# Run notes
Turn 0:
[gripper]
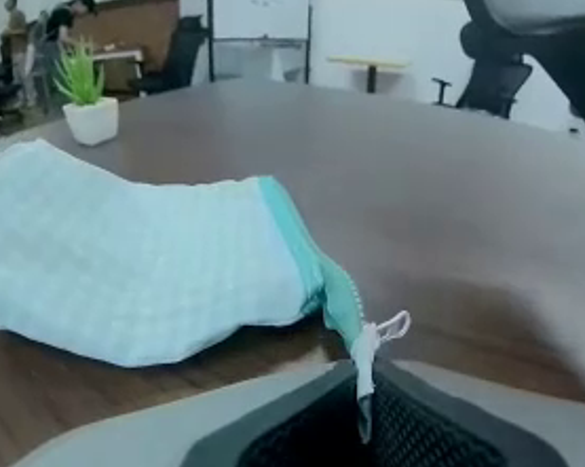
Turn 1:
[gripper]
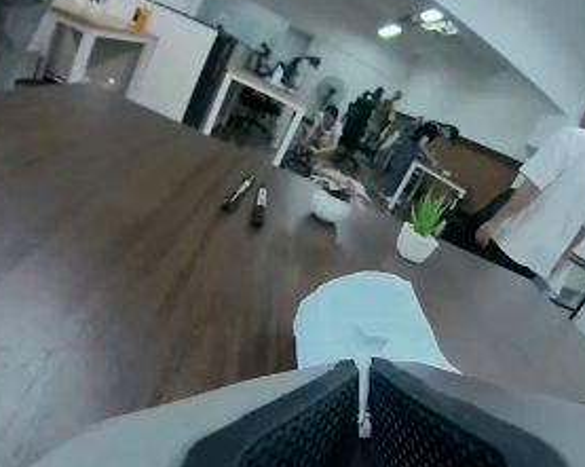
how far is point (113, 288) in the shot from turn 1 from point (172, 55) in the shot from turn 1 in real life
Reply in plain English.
Around 270.4 centimeters, point to point.
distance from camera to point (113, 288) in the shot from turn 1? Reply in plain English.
Point (113, 288) in the shot from turn 1 sits about 22.0 centimeters away.
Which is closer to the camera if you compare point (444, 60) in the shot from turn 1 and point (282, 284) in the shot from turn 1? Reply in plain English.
It looks like point (282, 284) in the shot from turn 1 is nearer.
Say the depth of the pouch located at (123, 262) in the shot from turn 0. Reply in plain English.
About 15.5 centimeters from the camera.
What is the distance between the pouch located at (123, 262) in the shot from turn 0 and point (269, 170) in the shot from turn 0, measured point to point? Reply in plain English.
I'd say 17.2 centimeters.
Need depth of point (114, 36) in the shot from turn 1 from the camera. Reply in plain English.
Its depth is about 166.3 centimeters.
